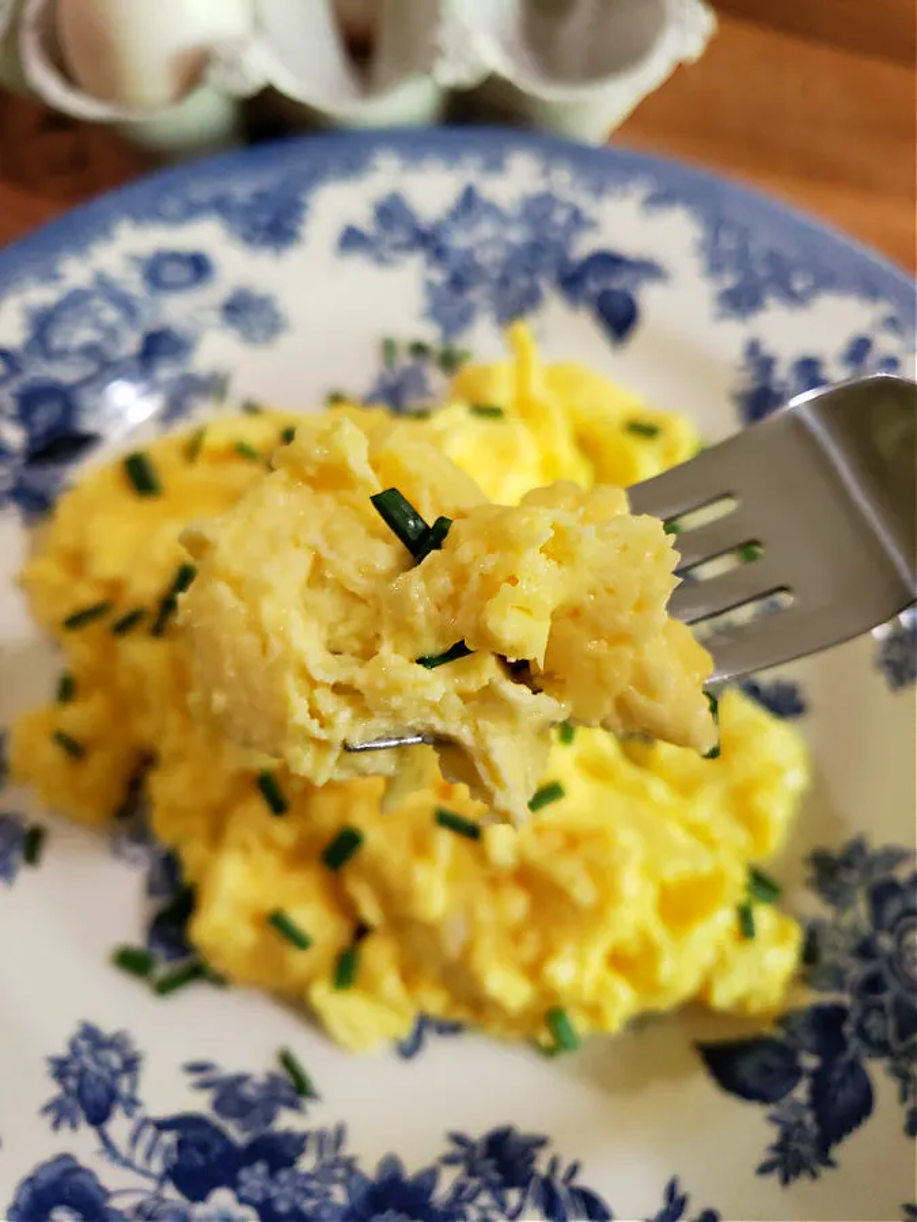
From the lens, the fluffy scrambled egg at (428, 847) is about 208 mm away.
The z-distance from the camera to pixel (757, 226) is 252 mm.
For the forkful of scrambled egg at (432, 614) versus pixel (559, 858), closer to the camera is the forkful of scrambled egg at (432, 614).
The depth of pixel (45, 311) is 238 mm.
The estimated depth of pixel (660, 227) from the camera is 254 mm.
